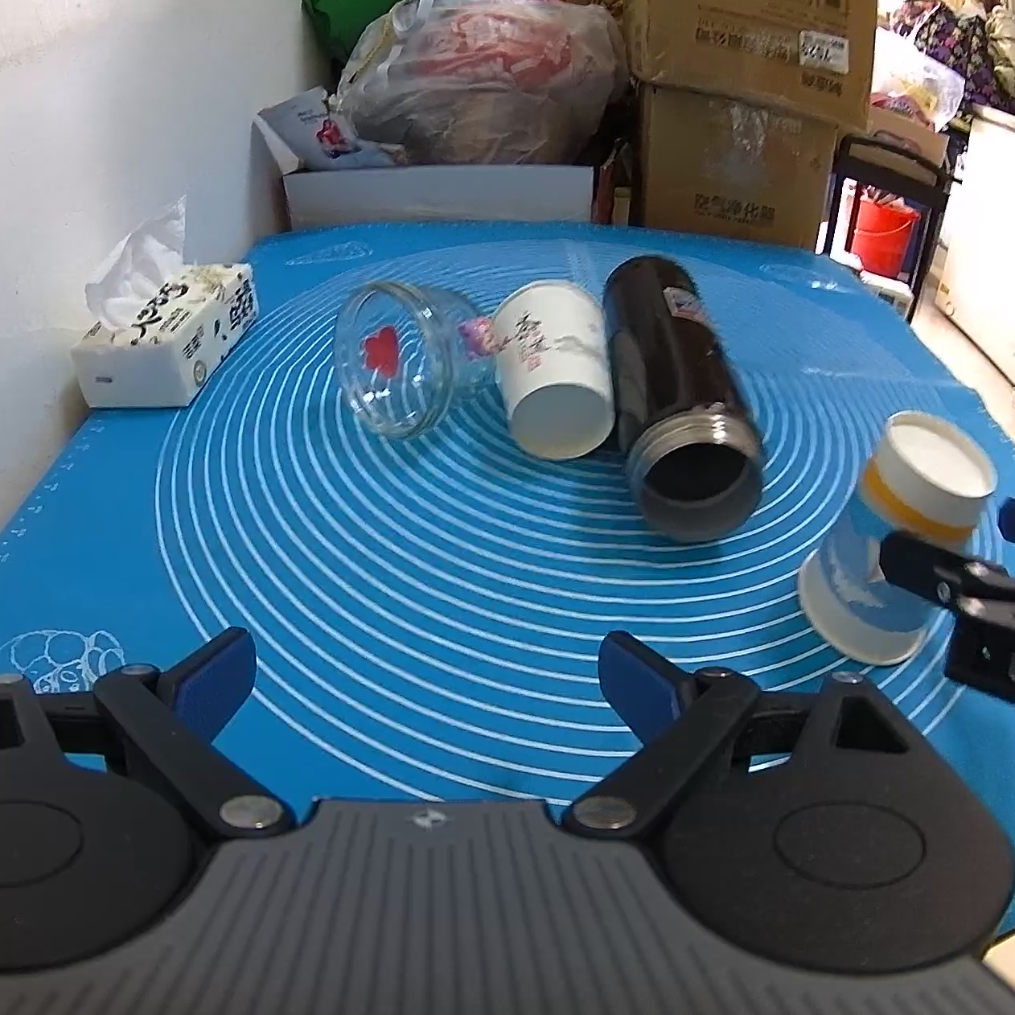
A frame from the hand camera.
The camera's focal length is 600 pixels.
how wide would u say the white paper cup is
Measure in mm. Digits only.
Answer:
57
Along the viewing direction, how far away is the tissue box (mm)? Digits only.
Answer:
330
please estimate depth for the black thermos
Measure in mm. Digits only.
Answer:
233
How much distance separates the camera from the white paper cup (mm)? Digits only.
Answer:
268
